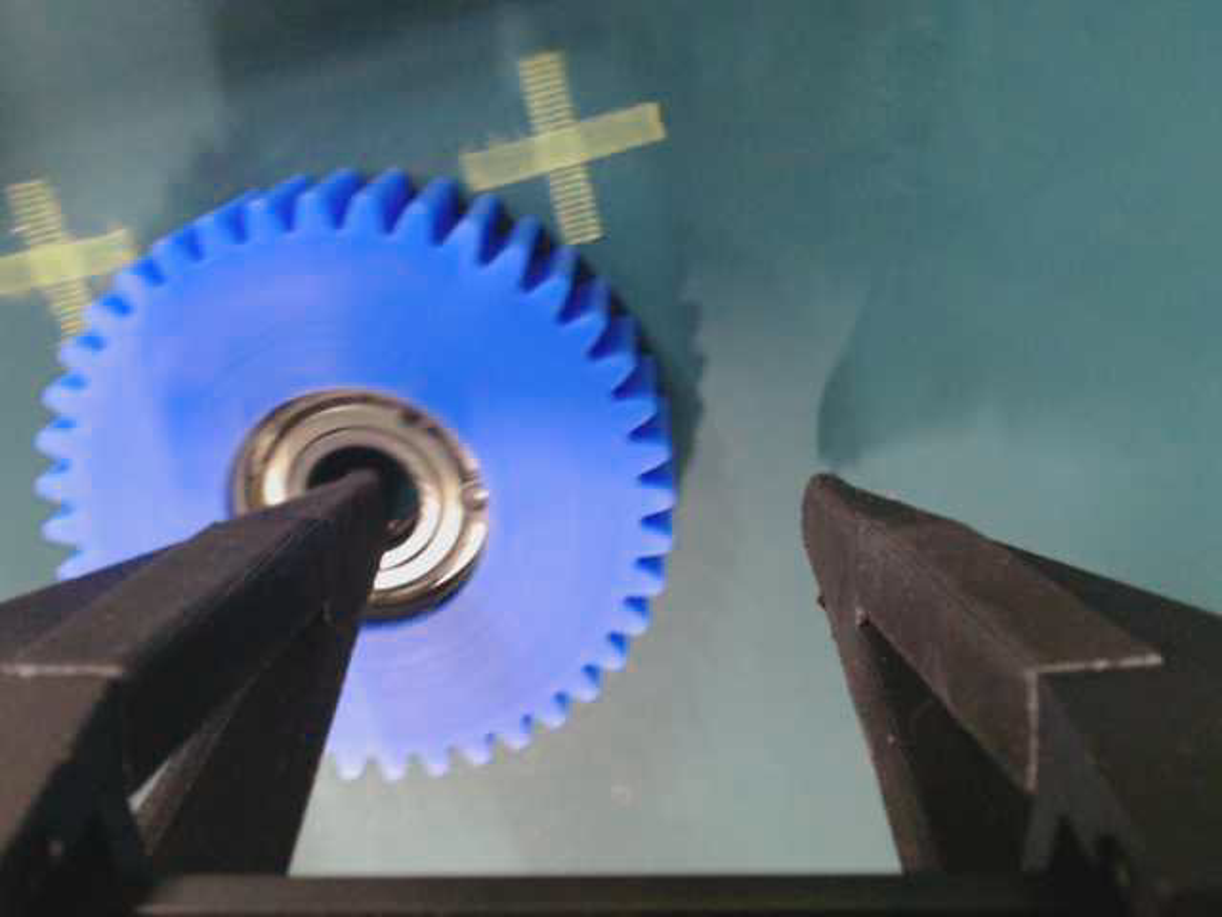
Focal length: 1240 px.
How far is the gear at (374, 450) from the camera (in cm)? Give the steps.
True size ≈ 8.0 cm
Opposite edges: (121, 273), (637, 635)
Size in pixels = √((637 − 121)² + (635 − 273)²) = 630 px
Depth = focal length × true size / size in pixels = 1240 × 8.0 / 630 = 15.7 cm
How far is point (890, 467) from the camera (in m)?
0.179
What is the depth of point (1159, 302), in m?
0.169
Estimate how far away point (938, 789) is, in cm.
12.0
